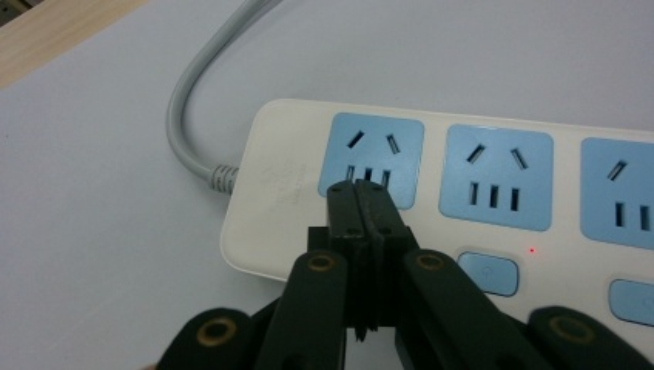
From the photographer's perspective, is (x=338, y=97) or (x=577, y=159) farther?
(x=338, y=97)

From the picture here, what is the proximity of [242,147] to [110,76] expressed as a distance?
4.12 inches

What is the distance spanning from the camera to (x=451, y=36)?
16.5 cm

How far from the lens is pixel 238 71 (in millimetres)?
183

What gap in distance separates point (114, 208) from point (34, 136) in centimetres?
8.0

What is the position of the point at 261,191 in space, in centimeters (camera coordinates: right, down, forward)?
(-2.4, 0.3, 12.5)

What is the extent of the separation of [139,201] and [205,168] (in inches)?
1.94

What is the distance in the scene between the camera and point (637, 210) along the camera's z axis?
0.100m

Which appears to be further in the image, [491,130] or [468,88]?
[468,88]

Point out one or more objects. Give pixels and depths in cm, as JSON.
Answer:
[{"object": "small red light", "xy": [532, 250], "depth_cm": 10.3}, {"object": "strip", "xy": [278, 185], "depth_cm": 12.5}, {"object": "pale blue switch", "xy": [486, 273], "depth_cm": 10.3}]

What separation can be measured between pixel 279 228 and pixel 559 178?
0.094 m

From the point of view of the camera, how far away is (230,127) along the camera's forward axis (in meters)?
0.172

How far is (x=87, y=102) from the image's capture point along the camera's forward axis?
196 millimetres

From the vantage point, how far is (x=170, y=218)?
16.2cm

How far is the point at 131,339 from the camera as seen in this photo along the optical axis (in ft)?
0.482

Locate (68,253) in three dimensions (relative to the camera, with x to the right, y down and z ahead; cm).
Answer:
(-12.9, 3.5, 16.6)

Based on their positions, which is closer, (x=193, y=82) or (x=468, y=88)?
(x=468, y=88)

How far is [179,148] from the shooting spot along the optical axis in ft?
0.519
